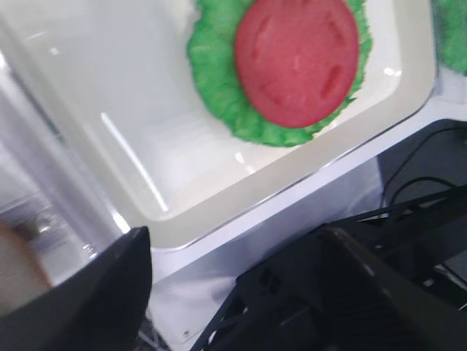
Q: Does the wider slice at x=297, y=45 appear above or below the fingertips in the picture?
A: above
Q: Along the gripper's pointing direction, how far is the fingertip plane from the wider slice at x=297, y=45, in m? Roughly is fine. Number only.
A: 0.10
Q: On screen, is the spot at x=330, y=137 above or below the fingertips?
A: above
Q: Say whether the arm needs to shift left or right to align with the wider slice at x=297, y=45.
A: right
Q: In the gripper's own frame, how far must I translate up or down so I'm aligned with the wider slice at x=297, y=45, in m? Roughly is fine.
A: up: 0.06
